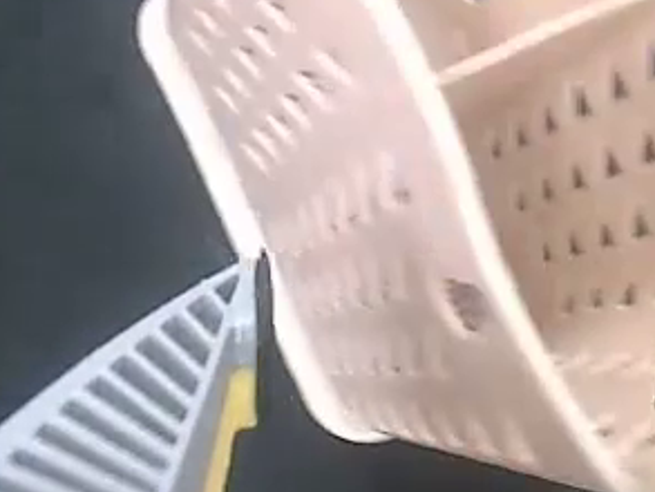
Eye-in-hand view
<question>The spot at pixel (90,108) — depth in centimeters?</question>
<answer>It's 29 centimeters away.</answer>
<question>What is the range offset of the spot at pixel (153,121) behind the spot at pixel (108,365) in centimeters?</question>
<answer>My estimate is 19 centimeters.</answer>
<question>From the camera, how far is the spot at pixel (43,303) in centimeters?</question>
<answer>It's roughly 28 centimeters from the lens.</answer>
